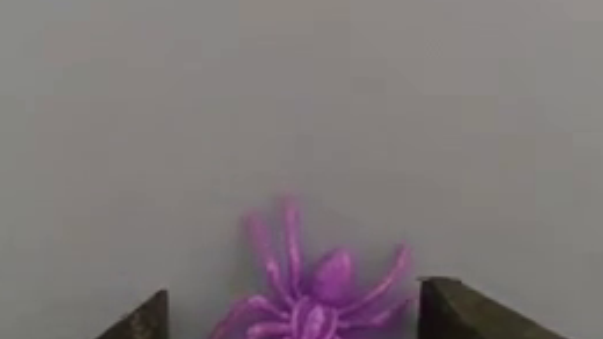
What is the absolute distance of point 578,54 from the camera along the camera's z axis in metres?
0.13

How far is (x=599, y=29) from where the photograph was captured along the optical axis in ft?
0.45

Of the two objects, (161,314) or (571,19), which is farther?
(571,19)

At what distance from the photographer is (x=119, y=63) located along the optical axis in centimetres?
11.6

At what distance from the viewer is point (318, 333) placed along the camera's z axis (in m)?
0.11

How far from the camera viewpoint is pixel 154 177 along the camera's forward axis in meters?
0.11

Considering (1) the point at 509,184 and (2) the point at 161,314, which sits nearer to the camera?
(2) the point at 161,314

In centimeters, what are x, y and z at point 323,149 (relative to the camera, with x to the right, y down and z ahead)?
(0.3, -0.3, 11.9)

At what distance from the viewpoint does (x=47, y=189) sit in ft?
0.35

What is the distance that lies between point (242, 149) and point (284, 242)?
0.051 feet

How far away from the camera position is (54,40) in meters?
0.12

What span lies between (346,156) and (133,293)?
1.54 inches

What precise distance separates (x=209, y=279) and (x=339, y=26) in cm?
4.7

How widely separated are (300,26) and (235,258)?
1.56 inches

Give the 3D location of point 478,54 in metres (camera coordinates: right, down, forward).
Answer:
(0.029, -0.019, 0.130)

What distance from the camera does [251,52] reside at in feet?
0.40

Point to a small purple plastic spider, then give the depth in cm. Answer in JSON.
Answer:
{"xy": [307, 319], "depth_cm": 11.0}

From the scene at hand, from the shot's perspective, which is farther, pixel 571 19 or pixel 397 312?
pixel 571 19
